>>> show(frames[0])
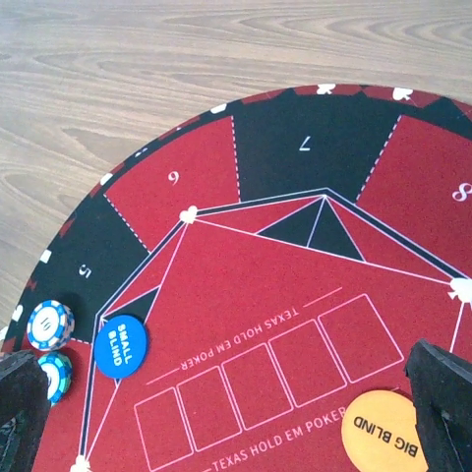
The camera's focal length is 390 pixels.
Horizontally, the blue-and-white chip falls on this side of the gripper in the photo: left
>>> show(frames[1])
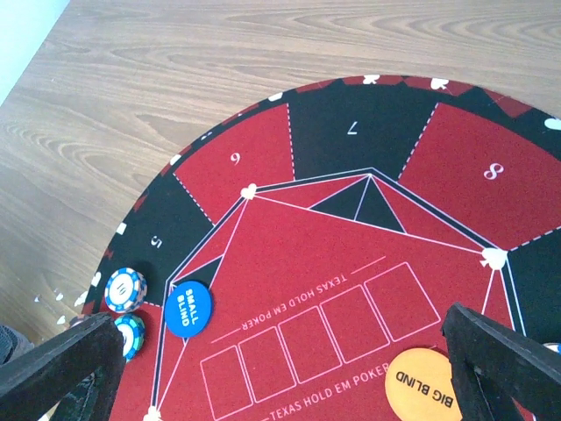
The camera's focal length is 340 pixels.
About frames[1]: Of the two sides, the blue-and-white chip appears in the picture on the left.
